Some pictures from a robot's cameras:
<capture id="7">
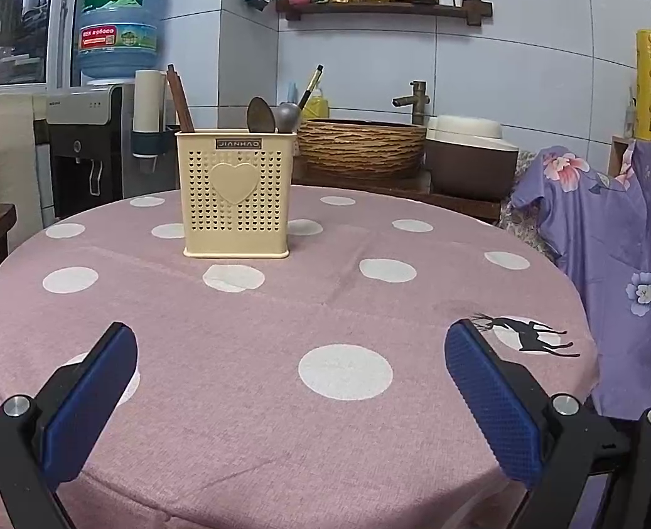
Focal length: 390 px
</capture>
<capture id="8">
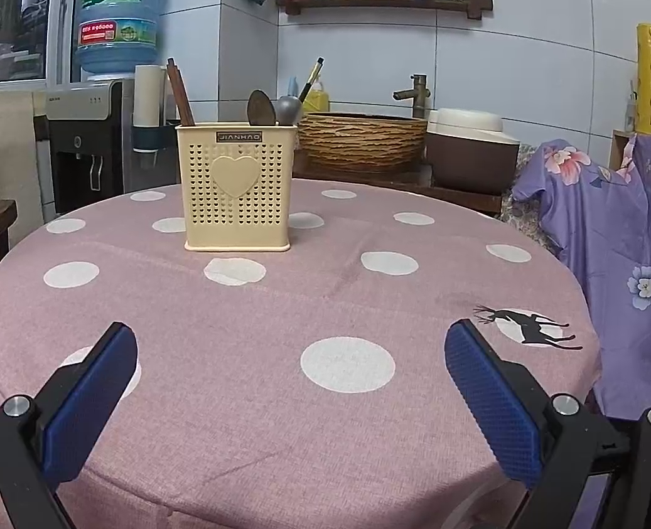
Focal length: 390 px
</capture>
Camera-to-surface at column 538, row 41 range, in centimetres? 101.1cm.
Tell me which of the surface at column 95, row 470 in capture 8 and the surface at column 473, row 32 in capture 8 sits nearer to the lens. The surface at column 95, row 470 in capture 8.
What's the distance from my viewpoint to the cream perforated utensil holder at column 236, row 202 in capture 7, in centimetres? 44.7cm.
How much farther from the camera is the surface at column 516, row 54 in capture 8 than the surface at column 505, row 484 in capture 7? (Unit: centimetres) 84.7cm.
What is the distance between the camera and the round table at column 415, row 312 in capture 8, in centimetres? 36.3cm.
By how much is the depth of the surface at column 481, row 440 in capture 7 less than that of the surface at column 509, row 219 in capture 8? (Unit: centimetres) 62.6cm.
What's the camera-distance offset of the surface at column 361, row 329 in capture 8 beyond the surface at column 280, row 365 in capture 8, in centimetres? 5.0cm.
